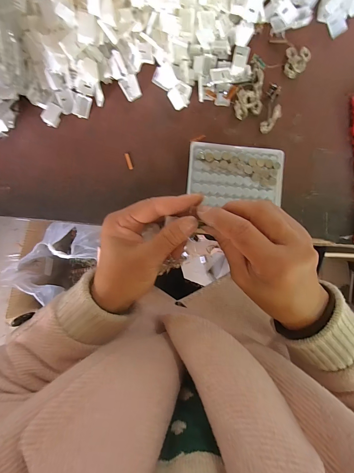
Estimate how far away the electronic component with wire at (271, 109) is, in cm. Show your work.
Edges: (276, 84), (266, 134)
Physical span ≈ 7.1 cm
Span in the image = √((276 − 266)² + (134 − 84)²) = 51 px
Focal length ≈ 260 px
Distance from the camera = focal length × physical span ÷ span in the image = 260 × 7.1 ÷ 51 = 36.2 cm
